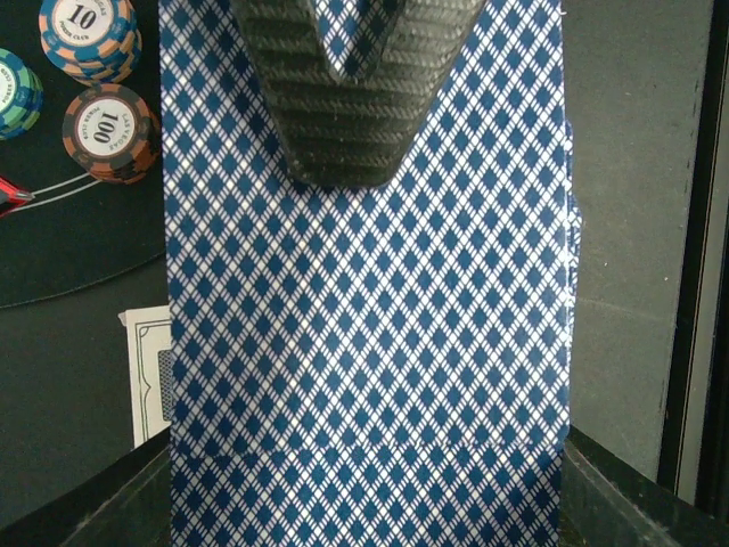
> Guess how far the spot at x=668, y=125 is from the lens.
approx. 20.1 cm
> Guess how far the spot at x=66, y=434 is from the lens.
approx. 20.1 cm
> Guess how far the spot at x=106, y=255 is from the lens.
approx. 20.6 cm
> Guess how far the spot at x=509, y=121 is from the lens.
approx. 7.1 cm
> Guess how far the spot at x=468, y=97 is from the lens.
approx. 7.0 cm
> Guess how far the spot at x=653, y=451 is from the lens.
approx. 18.8 cm
